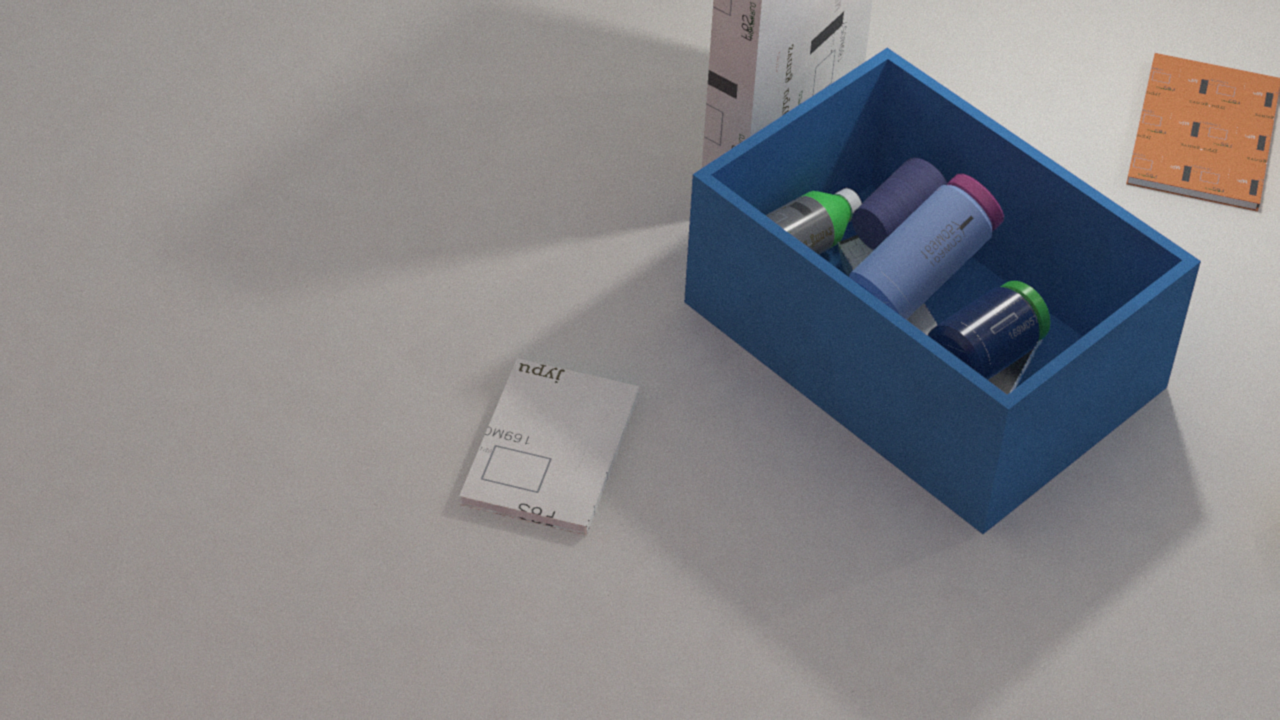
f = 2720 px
Input: In this picture, how far from the camera is the book at pixel (550, 446)? I need it in m. Just the number.
Output: 2.45
Input: How far off is the spot at (868, 77) from whoever took this picture? I need it in m. Just the number.
Output: 2.58
Input: Of the spot at (1179, 94) and the jar at pixel (995, 328), which sits deeper in the scene?
Output: spot at (1179, 94)
Input: Does the gap between the lens and the spot at (782, 104) exceed 1.2m? Reply YES or NO.
Output: YES
Input: depth from camera for the cup at pixel (895, 201)
I need it in m. Just the number.
Output: 2.54
